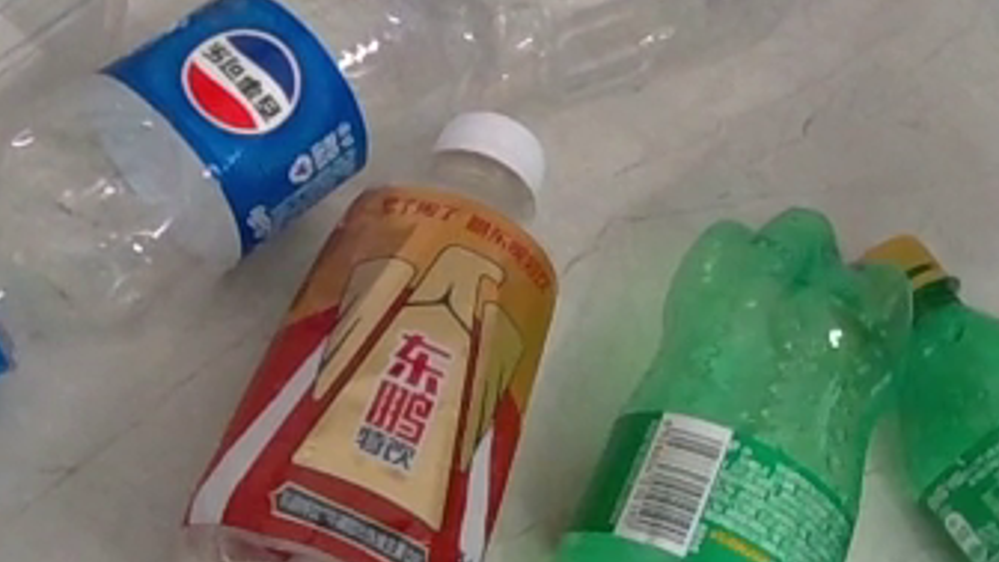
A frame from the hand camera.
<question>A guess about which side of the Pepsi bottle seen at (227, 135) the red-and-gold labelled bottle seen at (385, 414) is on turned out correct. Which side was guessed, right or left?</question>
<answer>right</answer>
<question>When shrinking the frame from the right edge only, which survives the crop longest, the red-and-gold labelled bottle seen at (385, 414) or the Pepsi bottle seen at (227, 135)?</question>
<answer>the Pepsi bottle</answer>
